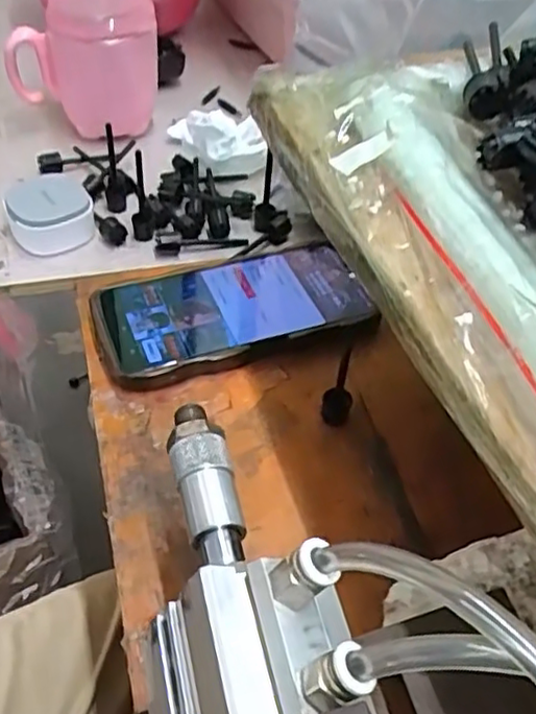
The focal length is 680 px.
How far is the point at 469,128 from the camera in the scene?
0.974ft

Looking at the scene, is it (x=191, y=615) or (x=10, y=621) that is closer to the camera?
(x=191, y=615)

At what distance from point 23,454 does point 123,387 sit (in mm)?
327

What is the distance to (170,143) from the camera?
1.773 feet

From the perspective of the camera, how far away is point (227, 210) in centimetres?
48.6

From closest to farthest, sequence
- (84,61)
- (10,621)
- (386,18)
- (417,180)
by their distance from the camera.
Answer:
1. (417,180)
2. (386,18)
3. (10,621)
4. (84,61)

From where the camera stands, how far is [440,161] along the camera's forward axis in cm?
26.6

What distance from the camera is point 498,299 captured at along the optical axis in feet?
0.716

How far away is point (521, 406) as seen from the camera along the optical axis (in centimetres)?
19.6

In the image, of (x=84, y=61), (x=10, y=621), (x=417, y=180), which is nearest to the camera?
(x=417, y=180)

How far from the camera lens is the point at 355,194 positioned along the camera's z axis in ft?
0.911

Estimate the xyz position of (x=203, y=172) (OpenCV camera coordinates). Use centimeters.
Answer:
(-4.8, -13.5, 50.9)

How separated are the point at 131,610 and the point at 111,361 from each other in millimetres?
145

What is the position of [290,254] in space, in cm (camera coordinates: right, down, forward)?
(1.4, -6.6, 44.3)

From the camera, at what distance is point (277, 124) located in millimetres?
322

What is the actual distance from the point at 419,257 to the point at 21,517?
50.0cm

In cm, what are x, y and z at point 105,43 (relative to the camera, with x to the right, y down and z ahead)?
(-11.4, -22.0, 48.8)

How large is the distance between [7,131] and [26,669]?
1.362ft

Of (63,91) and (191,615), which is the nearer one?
(191,615)

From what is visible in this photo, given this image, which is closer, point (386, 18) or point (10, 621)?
point (386, 18)

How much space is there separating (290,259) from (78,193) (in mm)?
149

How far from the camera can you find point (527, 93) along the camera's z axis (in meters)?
0.286

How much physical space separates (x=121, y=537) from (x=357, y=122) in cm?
21.3
